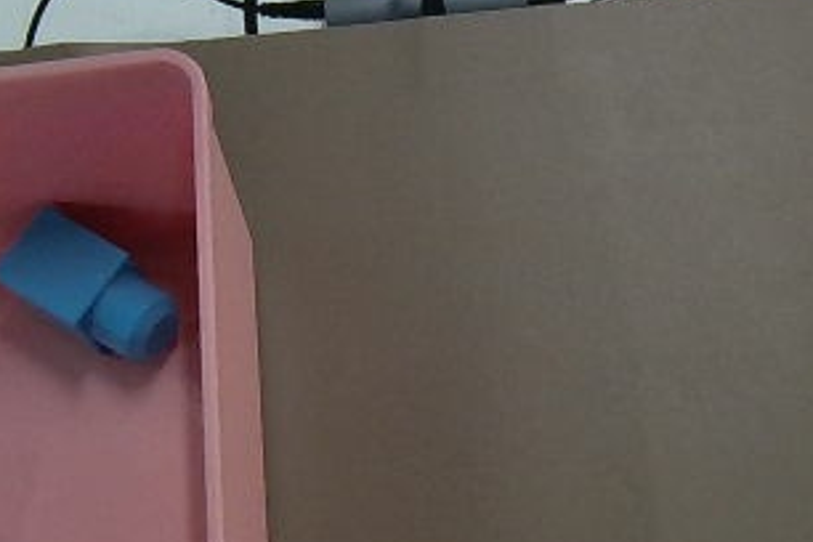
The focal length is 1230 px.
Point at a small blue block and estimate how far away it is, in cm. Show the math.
Location: (59, 269)
Opposite edges: (20, 240), (173, 342)
Span in the image = sqrt((173 - 20)**2 + (342 - 240)**2) = 184 px
Real span ~ 6.2 cm
Distance from the camera = focal length * real span / span in the image = 1230 * 6.2 / 184 = 41.4 cm
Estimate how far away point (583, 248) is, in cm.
45.3
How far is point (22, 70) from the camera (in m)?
0.37
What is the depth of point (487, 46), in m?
0.48
